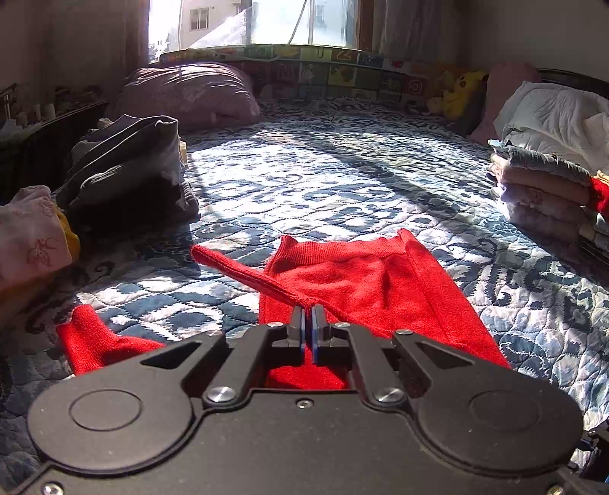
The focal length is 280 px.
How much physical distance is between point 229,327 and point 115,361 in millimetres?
124

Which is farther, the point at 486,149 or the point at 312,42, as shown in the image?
the point at 312,42

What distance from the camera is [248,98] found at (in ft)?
3.617

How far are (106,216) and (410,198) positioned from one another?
555mm

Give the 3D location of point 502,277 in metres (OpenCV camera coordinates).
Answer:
(0.292, 0.047, 0.348)

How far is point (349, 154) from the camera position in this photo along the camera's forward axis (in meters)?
0.795

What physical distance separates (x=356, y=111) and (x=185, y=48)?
1.076 meters

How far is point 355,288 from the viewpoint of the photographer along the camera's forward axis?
0.316 metres

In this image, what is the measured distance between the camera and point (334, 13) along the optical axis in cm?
131.8

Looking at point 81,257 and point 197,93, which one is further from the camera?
point 197,93

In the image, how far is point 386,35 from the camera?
1329 mm

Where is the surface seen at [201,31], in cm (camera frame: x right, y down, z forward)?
(-60.9, -124.3, 122.2)

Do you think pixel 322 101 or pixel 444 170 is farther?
pixel 322 101

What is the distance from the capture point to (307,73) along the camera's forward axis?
1.474 meters

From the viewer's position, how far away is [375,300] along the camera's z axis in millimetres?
290

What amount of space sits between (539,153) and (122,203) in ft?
2.561

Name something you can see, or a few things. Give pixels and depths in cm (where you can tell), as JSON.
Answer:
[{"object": "window", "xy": [266, 19]}, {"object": "red sweater", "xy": [362, 281], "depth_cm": 32.2}, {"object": "bed", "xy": [342, 178], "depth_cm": 61.2}, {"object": "purple pillow", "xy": [190, 95], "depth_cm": 96.3}]

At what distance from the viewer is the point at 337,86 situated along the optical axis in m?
1.552
